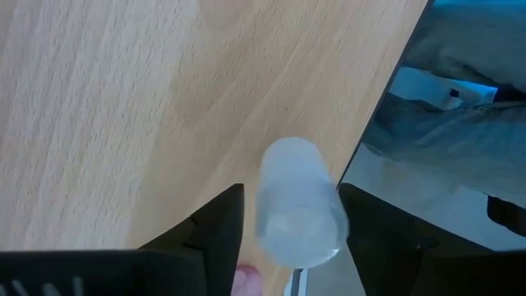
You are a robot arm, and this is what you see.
**Can you estimate how wide the small whitish medicine bottle at pixel (302, 223) actually is in cm? Return JSON.**
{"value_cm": 3}

**Give the depth of the small whitish medicine bottle at pixel (302, 223) relative to the camera. Report lengths in cm. Return JSON.**
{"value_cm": 9}

